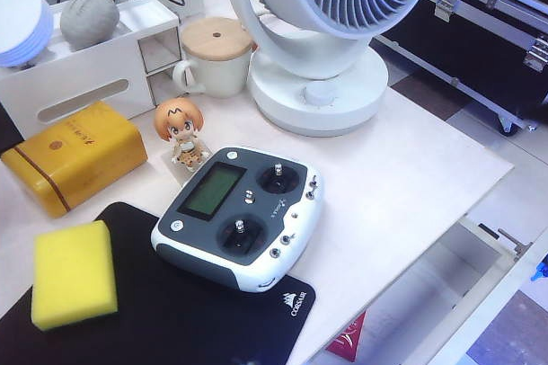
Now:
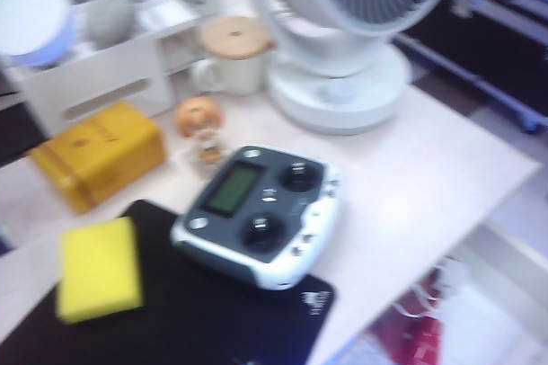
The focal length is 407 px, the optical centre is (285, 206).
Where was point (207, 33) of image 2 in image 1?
[188, 34]
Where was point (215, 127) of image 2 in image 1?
[194, 128]
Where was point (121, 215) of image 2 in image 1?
[98, 218]
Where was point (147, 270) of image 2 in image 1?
[125, 273]
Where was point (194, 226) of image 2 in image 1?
[173, 228]
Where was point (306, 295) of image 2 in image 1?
[285, 296]
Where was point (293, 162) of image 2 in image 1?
[273, 163]
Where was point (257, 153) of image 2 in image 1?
[237, 154]
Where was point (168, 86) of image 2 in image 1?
[148, 87]
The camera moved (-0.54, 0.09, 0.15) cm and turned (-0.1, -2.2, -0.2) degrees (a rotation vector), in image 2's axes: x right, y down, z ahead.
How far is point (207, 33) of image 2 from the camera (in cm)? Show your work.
Match in image 1: (188, 34)
Lens distortion: small
Without the rotation = (188, 34) rotated by (0.1, 2.2, 0.2) degrees = (205, 34)
Parallax in x = 205 - 207 = -2 px, too small to triangulate
Depth by eye ~ 59.5 cm
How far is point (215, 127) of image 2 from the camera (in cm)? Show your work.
Match in image 1: (194, 128)
Lens distortion: small
Without the rotation = (194, 128) rotated by (0.1, 2.2, 0.2) degrees = (211, 128)
Parallax in x = 211 - 215 = -4 px, too small to triangulate
Depth by eye ~ 49.3 cm
